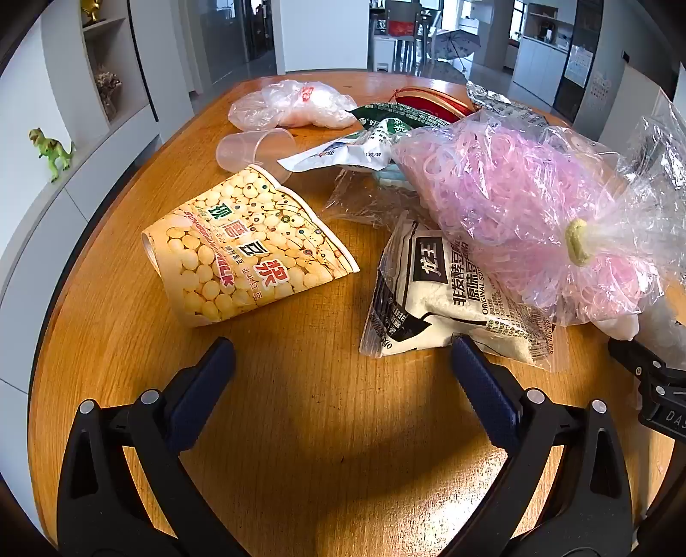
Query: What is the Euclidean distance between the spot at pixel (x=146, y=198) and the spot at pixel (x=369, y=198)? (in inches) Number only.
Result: 7.8
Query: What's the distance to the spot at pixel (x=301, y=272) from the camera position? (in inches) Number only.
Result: 4.8
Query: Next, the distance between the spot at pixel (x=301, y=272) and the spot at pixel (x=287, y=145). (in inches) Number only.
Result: 4.4
